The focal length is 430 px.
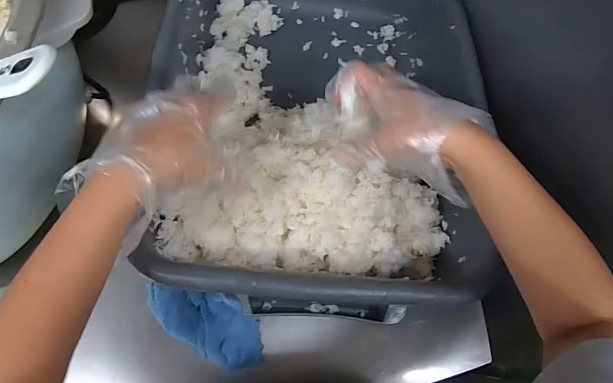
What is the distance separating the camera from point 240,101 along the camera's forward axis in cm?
54.6

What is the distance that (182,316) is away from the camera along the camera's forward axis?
427mm

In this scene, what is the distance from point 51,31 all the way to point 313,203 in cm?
31.7

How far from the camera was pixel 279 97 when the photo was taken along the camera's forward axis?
0.575m

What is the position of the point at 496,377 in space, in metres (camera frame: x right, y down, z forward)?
(0.314, 0.286, 0.588)

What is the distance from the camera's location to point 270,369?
1.502 ft

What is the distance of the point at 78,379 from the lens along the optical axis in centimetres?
43.0

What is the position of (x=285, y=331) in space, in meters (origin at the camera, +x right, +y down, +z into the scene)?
(-0.023, 0.164, 0.479)

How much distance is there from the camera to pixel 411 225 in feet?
1.547

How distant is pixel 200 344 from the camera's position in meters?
0.425

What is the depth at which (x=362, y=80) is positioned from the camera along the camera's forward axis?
37.0 cm

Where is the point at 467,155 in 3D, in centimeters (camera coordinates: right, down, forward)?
(12.6, -3.0, 31.6)

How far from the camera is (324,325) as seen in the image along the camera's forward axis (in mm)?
486
